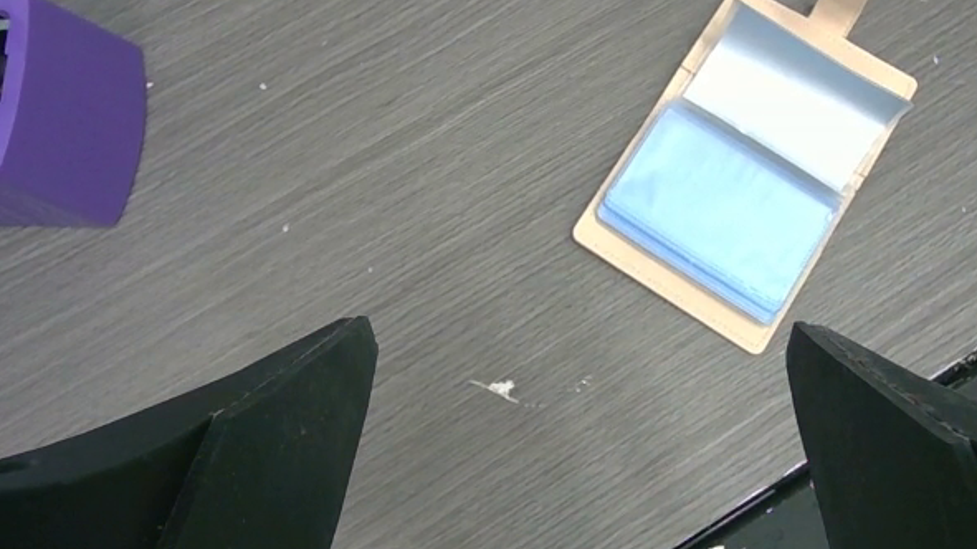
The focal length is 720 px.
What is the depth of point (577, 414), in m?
0.32
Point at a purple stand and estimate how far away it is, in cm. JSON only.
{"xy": [33, 171], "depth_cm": 28.8}
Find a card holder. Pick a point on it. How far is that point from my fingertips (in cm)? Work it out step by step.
Where the fingertips would meet: at (576, 336), depth ≈ 14.9 cm
Card holder: at (716, 209), depth ≈ 33.0 cm
Ahead = object depth − fingertip depth = 33.0 − 14.9 = 18.1 cm
Right of the fingertips ≈ 6.1 cm
Down from the fingertips ≈ -3.6 cm
Total distance = √(ahead² + right² + down²) = √(18.1² + 6.1² + (-3.6)²) = 19.4 cm
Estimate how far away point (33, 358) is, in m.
0.32
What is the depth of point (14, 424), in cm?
31.8
